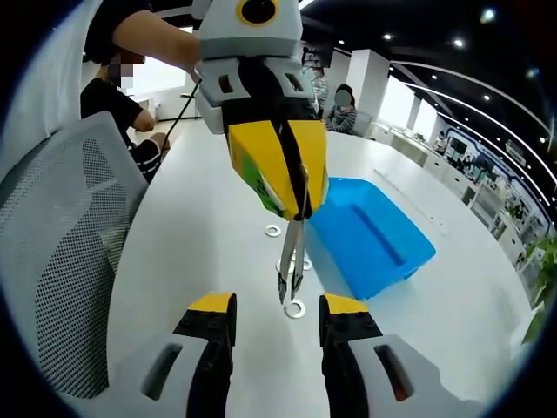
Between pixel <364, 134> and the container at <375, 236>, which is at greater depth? Pixel <364, 134>
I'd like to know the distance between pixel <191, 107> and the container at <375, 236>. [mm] 4491 millimeters
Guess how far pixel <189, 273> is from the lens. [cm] 15.9 centimeters
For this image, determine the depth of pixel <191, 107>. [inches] 132.2 inches
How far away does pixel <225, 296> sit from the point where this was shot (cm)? 9.4 centimeters
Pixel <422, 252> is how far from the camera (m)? 0.182 meters
